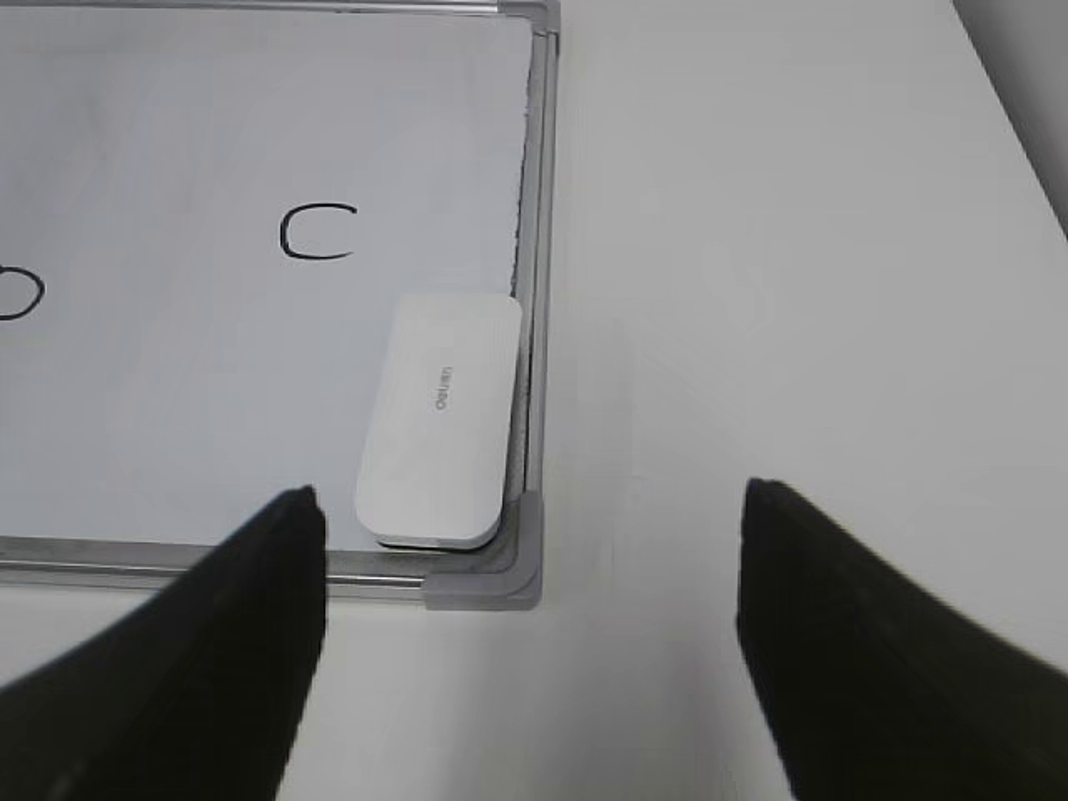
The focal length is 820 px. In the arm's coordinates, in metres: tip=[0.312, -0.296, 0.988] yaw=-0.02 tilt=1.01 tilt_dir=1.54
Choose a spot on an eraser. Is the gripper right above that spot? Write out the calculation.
Eraser: pixel (441, 418)
Going straight down, the gripper lands at: (508, 765)
Gap right in the image ~ -0.030 m
Gap up in the image ~ 0.132 m
Image right, in the arm's axes = (cos(yaw), sin(yaw)) = (cos(-0.02), sin(-0.02)) = (1.000, -0.020)
Image up, in the arm's axes = (-sin(yaw), cos(yaw)) = (0.020, 1.000)
Move = gap right * image right + gap up * image up = -0.030 * (1.000, -0.020) + 0.132 * (0.020, 1.000) = (-0.027, 0.133) m
Target = tip + move = (0.312, -0.296) + (-0.027, 0.133) = (0.285, -0.163) m
Length of the move = sqrt((-0.027)**2 + 0.133**2) = 0.136 m
Lined up (within 0.02 m)? 0.136 >= 0.02, so no
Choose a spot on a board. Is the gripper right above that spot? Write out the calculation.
Board: pixel (167, 366)
Going straight down, the gripper lands at: (508, 765)
Gap right in the image ~ -0.167 m
Gap up in the image ~ 0.182 m
Image right, in the arm's axes = (cos(yaw), sin(yaw)) = (cos(-0.02), sin(-0.02)) = (1.000, -0.020)
Image up, in the arm's axes = (-sin(yaw), cos(yaw)) = (0.020, 1.000)
Move = gap right * image right + gap up * image up = -0.167 * (1.000, -0.020) + 0.182 * (0.020, 1.000) = (-0.163, 0.185) m
Target = tip + move = (0.312, -0.296) + (-0.163, 0.185) = (0.149, -0.111) m
Length of the move = sqrt((-0.163)**2 + 0.185**2) = 0.247 m
Lined up (within 0.02 m)? 0.247 >= 0.02, so no
